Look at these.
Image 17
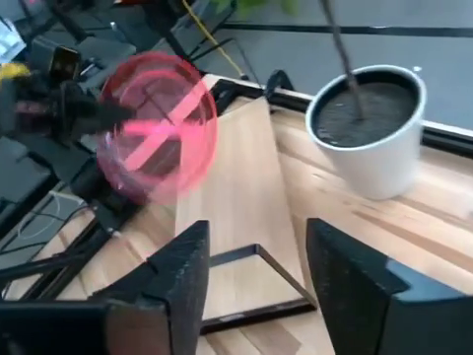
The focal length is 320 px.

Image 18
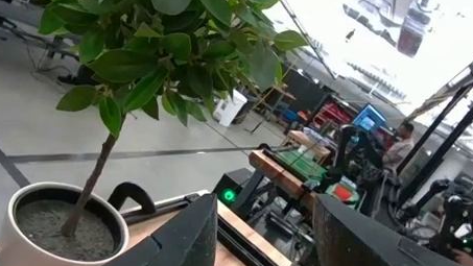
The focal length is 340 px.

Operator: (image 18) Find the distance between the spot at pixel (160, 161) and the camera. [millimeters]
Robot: 3447
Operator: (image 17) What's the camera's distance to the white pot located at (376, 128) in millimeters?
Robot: 372
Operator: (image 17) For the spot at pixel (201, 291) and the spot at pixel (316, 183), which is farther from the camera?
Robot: spot at pixel (316, 183)
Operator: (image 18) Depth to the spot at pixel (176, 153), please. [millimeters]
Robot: 3885
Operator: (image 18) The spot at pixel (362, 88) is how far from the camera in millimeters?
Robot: 4951
